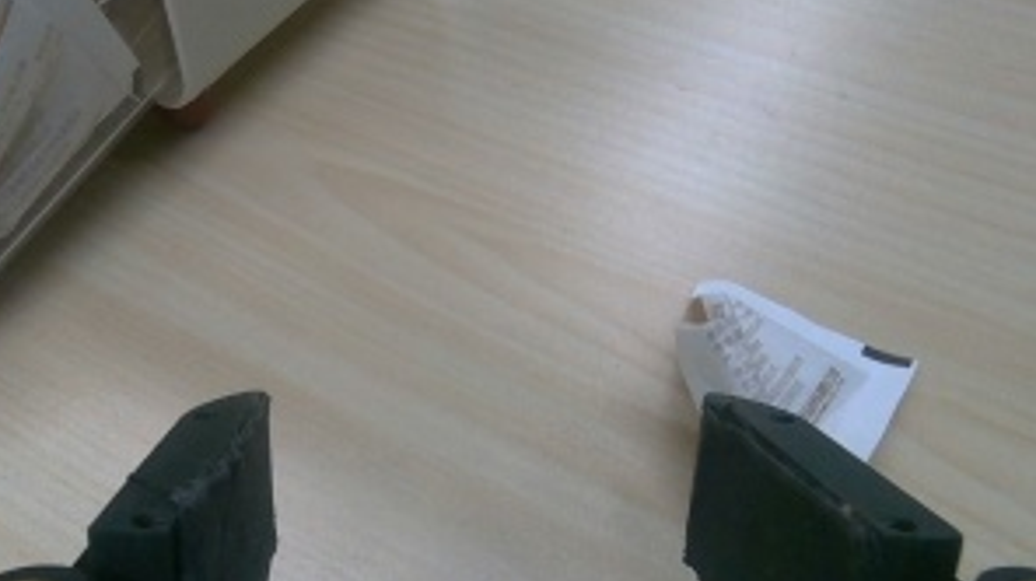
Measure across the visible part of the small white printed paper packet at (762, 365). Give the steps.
Real size ~ 4.7 cm
Opposite edges: (676, 328), (891, 420)
Size in the image = sqrt((891 - 676)**2 + (420 - 328)**2) = 234 px
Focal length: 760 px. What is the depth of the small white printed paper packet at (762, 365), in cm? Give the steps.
Depth = focal length * real size / size in the image = 760 * 4.7 / 234 = 15.3 cm
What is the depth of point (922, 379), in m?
0.169
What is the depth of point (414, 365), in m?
0.167
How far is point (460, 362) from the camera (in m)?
0.168
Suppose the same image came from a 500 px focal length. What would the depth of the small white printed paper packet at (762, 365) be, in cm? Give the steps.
Depth = focal length * real size / size in the image = 500 * 4.7 / 234 = 10.0 cm
